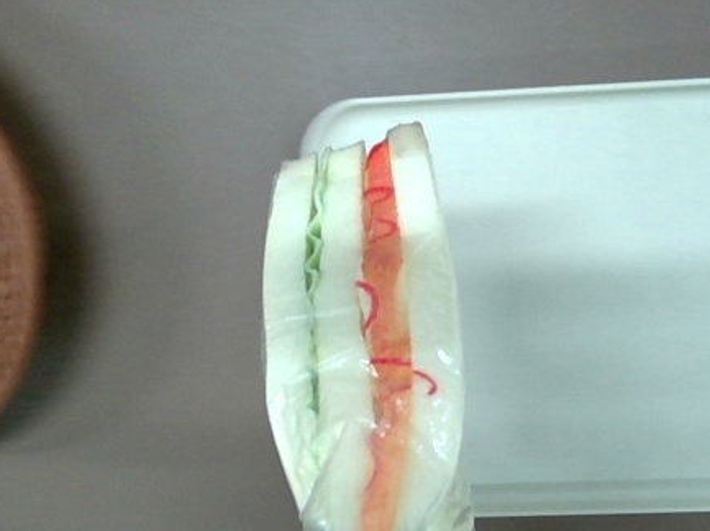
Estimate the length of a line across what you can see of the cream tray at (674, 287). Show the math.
True size ≈ 26.8 cm
Edge pixels: (616, 86), (642, 512)
Size in pixels = √((642 - 616)² + (512 - 86)²) = 427 px
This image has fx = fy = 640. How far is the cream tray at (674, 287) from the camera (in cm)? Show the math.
Distance = focal length × true size / size in pixels = 640 × 26.8 / 427 = 40.2 cm
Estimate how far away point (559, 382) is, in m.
0.400
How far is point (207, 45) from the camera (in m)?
0.358
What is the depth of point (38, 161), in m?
0.379
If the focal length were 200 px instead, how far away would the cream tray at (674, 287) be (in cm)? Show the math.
Distance = focal length × true size / size in pixels = 200 × 26.8 / 427 = 12.6 cm
